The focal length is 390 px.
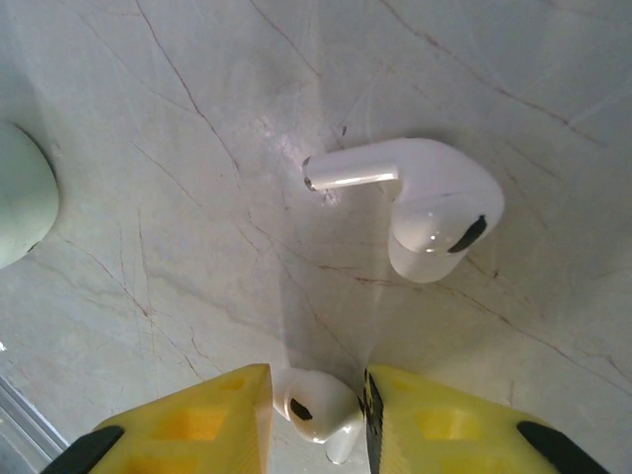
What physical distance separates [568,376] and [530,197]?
0.117ft

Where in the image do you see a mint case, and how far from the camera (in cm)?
(22, 197), 10.5 cm

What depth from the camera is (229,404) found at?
0.233 ft

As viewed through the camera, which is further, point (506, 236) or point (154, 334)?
point (154, 334)

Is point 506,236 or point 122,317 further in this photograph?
point 122,317

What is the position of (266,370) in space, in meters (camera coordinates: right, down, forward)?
(-0.010, 0.029, 0.086)

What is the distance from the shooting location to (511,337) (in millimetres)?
73

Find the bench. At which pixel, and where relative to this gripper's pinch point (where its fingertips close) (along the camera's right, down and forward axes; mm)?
(147, 147), offset (-41, -57, 1)

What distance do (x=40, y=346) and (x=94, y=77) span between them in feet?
0.458

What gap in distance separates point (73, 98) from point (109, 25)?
0.96 inches

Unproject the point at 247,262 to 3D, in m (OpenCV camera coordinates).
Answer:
(-0.016, 0.006, 0.095)

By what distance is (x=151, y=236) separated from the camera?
0.350ft

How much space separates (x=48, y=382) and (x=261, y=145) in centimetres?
18.5

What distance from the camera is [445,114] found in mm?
62

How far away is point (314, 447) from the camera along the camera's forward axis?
0.115 metres

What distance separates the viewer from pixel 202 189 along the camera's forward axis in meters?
0.091

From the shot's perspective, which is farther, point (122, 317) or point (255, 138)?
point (122, 317)

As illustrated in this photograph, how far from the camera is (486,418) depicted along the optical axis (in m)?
0.065

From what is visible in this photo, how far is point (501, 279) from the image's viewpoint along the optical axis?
69 mm
